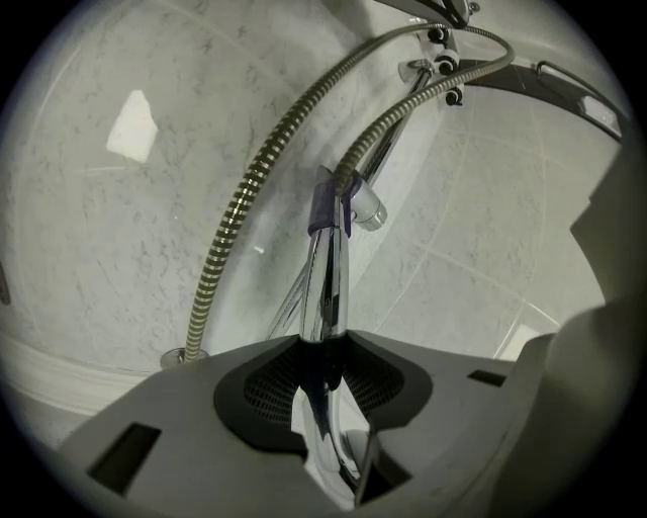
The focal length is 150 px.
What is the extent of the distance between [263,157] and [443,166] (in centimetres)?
45.9

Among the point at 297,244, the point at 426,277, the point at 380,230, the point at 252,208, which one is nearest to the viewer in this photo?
the point at 252,208

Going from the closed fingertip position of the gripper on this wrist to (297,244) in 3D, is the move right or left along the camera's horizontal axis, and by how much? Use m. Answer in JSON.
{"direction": "left", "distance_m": 0.040}

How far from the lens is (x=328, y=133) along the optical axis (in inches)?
6.21

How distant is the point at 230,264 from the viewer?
0.16m

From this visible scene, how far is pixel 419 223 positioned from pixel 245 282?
380 millimetres

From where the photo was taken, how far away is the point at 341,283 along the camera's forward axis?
0.11m

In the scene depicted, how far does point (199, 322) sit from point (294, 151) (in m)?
0.21

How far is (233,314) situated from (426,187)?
49.6 centimetres

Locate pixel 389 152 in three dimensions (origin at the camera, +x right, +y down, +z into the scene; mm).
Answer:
(85, -130, 160)

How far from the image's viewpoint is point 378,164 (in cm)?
15.9

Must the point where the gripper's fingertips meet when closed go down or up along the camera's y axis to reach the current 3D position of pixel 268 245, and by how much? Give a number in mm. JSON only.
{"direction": "up", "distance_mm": 68}

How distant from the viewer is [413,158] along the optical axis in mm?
297

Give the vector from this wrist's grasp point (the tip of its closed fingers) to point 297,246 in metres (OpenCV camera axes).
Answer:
(-0.040, -0.068, 0.101)

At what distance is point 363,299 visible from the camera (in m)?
0.36

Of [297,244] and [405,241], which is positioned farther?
[405,241]

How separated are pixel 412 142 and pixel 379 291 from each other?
14.09 inches

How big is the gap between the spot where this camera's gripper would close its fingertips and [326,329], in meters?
0.02

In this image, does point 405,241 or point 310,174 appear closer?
point 310,174

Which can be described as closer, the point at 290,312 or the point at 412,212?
the point at 290,312

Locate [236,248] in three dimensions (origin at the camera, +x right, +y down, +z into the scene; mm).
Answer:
(-95, -10, 159)

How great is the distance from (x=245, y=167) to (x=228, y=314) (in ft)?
0.61

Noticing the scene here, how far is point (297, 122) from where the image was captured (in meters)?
0.11

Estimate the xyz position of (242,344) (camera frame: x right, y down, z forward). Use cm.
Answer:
(-13.8, 15.3, 23.0)

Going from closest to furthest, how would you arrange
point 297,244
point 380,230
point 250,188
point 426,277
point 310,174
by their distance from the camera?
point 250,188, point 310,174, point 297,244, point 426,277, point 380,230

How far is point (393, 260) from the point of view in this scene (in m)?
0.34

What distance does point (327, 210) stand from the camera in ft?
0.38
